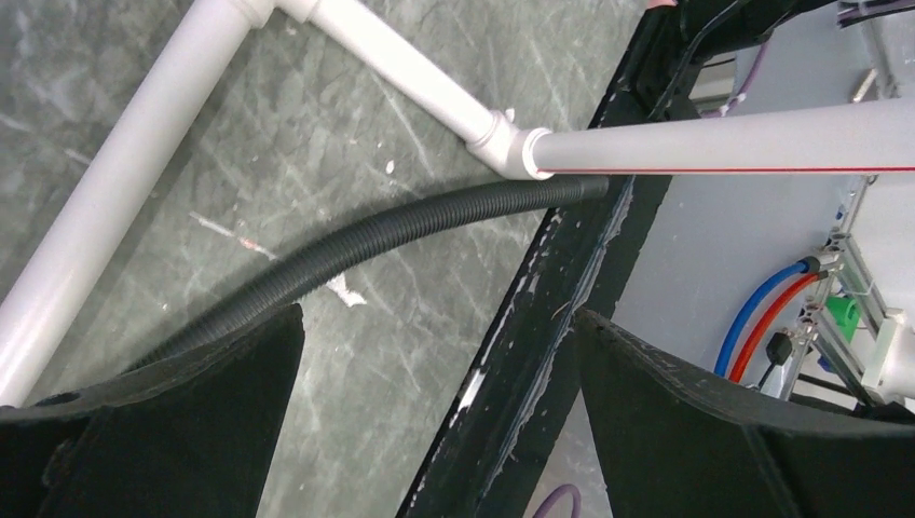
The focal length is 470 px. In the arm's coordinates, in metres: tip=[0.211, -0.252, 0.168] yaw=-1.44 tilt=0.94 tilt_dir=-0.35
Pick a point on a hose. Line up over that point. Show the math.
Hose: pixel (433, 215)
Spot straight below the gripper: (318, 273)
Error right in the picture ≈ 0.073 m
Error up in the picture ≈ 0.034 m
Picture right, in the arm's axes = (cos(yaw), sin(yaw)) = (cos(-1.44), sin(-1.44)) = (0.130, -0.991)
Picture up, in the arm's axes = (-sin(yaw), cos(yaw)) = (0.991, 0.130)
Move = error right × picture right + error up × picture up = 0.073 × (0.130, -0.991) + 0.034 × (0.991, 0.130) = (0.043, -0.068) m
New position = tip + move = (0.211, -0.252) + (0.043, -0.068) = (0.254, -0.320) m
Length of the move = √(0.043² + (-0.068)²) = 0.080 m
Already lined up (within 0.02 m)? 0.080 ≥ 0.02, so no
